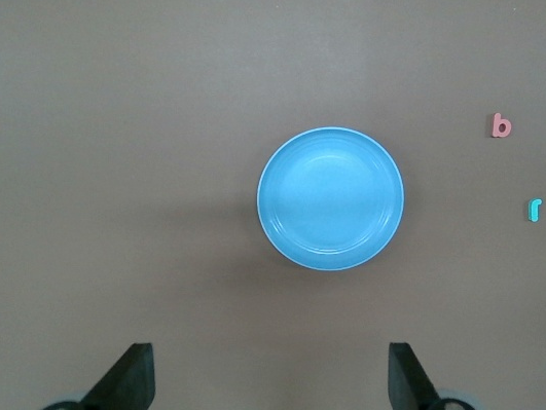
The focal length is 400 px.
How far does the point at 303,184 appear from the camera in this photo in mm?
546

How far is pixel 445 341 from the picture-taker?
596 millimetres

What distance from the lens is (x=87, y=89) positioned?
1.765 ft

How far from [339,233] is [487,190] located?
0.721ft

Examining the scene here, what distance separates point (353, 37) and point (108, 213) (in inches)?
16.18

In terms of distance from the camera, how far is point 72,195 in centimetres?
56.9

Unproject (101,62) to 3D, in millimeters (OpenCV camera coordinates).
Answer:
(-223, -187, 530)

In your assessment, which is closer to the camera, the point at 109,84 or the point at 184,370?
the point at 109,84

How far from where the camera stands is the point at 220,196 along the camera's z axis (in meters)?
0.561

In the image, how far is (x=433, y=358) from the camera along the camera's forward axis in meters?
0.602

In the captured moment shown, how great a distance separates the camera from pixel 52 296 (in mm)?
602

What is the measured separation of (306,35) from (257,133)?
14.2 cm

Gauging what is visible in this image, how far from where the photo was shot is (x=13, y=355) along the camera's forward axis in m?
0.625

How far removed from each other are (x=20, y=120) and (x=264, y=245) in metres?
0.369

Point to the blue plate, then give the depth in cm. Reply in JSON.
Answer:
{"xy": [330, 198], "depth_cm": 54.9}

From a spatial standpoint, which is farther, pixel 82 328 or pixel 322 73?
pixel 82 328

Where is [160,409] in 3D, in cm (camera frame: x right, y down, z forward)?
(-17.5, 32.2, 63.8)

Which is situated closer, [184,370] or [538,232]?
[538,232]
